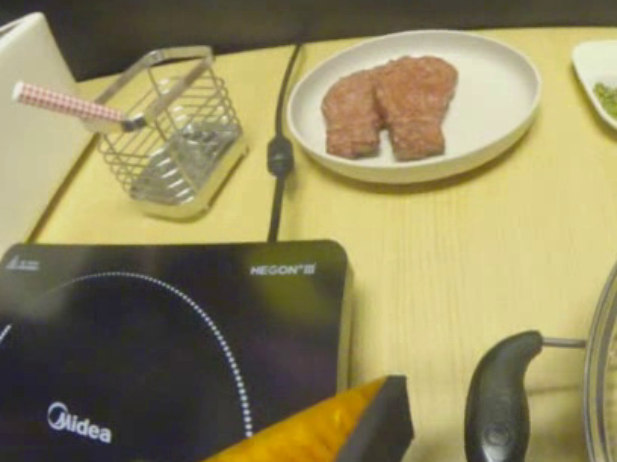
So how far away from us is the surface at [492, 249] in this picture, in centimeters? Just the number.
28.7

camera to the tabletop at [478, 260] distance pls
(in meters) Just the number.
0.285

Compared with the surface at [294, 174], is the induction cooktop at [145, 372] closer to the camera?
Yep.

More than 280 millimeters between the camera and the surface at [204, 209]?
Yep.

